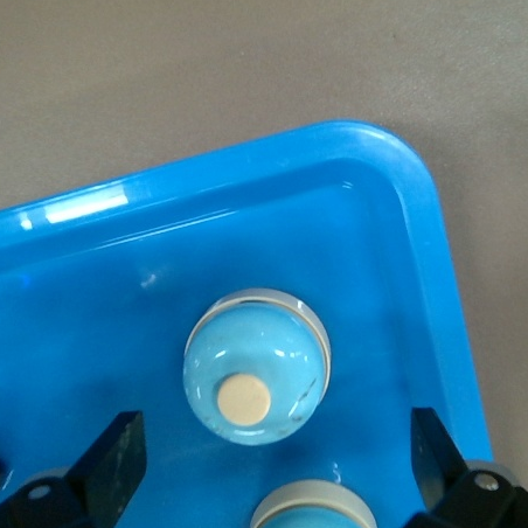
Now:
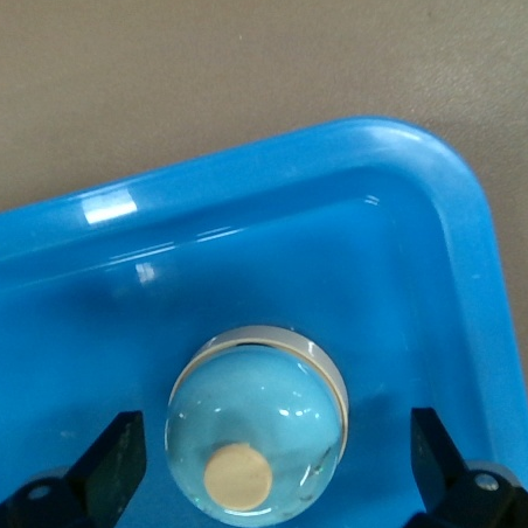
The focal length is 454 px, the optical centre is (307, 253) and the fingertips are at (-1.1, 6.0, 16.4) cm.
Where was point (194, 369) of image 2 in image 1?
[205, 323]
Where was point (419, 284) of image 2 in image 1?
[387, 254]
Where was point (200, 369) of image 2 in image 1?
[209, 323]
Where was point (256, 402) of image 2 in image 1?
[257, 344]
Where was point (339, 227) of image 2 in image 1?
[322, 208]
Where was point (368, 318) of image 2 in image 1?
[347, 283]
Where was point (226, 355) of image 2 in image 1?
[230, 310]
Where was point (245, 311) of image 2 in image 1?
[245, 278]
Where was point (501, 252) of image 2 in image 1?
[448, 226]
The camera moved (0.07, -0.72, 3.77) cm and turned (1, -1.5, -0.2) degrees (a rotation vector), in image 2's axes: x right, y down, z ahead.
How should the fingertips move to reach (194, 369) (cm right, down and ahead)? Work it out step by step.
Match in image 1: (205, 323)
Lens distortion: small
Corrected for the turn = (205, 323) rotated by (-1, 1.5, 0.2) degrees = (217, 330)
Parallax in y = 330 - 369 = -39 px
Pixels from centre = 330 - 253 = 77 px
Depth = (focal length · move down - pixels from centre · move ahead) / parallax = (454 · (-0.72) - 77 · 3.77) / (-39) = (-326.88 - 290.29) / (-39) = -617.17 / (-39) = 15.8 cm
Right of the camera = (x - centre x) · depth / focal length = (194 - 307) · 15.8 / 454 = -3.9 cm
Down from the camera = (y - centre y) · depth / focal length = (369 - 253) · 15.8 / 454 = 4.0 cm
Offset = (right, down, depth) - fingertips = (-3.9, 4.0, 15.8) - (-1.1, 6.0, 16.4) = (-2.8, -2.0, -0.6) cm
If I closed now, would that point be between the fingertips? no
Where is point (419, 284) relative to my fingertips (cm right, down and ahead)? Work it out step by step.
Match in image 1: (387, 254)
Lens distortion: small
Corrected for the turn = (387, 254) rotated by (-1, 1.5, 0.2) degrees = (399, 262)
Parallax in y = 262 - 284 = -22 px
Pixels from centre = 262 - 253 = 9 px
Depth = (focal length · move down - pixels from centre · move ahead) / parallax = (454 · (-0.72) - 9 · 3.77) / (-22) = (-326.88 - 33.93) / (-22) = -360.81 / (-22) = 16.4 cm
Right of the camera = (x - centre x) · depth / focal length = (419 - 307) · 16.4 / 454 = 4.0 cm
Down from the camera = (y - centre y) · depth / focal length = (284 - 253) · 16.4 / 454 = 1.1 cm
Offset = (right, down, depth) - fingertips = (4.0, 1.1, 16.4) - (-1.1, 6.0, 16.4) = (5.1, -4.9, 0.0) cm
If I closed now, would that point be between the fingertips? no
